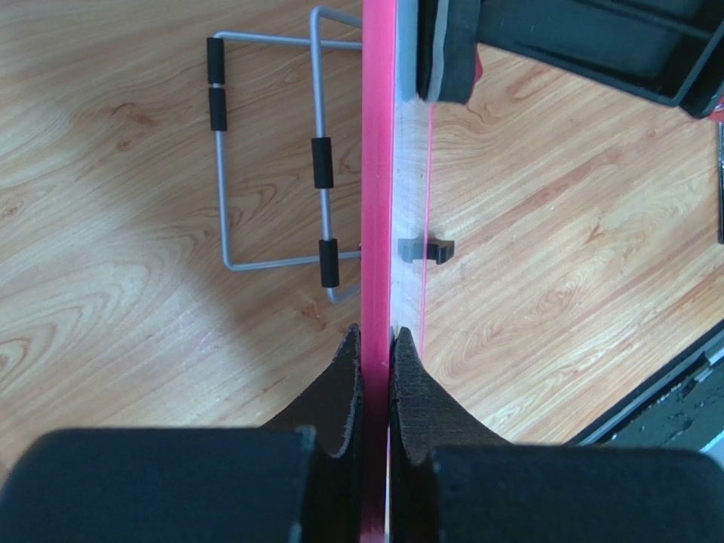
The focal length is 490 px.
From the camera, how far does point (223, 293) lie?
354mm

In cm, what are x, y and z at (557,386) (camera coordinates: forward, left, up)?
(49.4, -20.2, -11.8)

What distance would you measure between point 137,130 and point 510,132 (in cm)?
28.2

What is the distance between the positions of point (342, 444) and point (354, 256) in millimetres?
310

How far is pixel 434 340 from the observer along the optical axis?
16.83 inches

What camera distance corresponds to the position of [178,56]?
311 mm

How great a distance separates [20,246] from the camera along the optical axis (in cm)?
30.5

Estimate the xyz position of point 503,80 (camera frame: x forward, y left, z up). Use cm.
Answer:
(39.2, -11.4, 15.5)

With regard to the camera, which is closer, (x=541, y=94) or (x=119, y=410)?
(x=119, y=410)

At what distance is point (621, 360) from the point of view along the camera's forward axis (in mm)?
519

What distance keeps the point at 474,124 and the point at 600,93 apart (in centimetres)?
13.4

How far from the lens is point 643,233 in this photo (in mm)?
487

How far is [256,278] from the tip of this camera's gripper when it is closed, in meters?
0.227

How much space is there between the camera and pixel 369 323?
0.350 feet

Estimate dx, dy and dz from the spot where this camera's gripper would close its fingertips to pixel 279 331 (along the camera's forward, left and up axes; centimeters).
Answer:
(22.7, 6.8, -2.5)

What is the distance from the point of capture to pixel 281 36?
327mm

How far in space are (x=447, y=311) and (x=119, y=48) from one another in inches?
12.00

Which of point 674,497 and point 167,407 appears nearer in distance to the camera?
point 674,497

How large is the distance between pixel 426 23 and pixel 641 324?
18.52 inches

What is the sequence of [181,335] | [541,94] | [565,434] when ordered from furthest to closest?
1. [565,434]
2. [541,94]
3. [181,335]

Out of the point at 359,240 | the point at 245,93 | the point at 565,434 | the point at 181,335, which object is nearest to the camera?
the point at 245,93

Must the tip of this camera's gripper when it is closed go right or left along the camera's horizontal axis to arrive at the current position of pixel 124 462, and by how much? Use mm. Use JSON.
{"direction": "left", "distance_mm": 22}

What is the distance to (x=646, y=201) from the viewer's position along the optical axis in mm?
479

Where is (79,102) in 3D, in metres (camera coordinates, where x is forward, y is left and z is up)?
(0.298, 0.169, 0.101)

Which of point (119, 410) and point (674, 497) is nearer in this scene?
point (674, 497)

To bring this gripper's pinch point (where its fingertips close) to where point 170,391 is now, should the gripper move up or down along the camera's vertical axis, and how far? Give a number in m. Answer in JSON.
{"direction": "down", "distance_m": 0.066}

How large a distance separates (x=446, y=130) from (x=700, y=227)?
33.7 cm
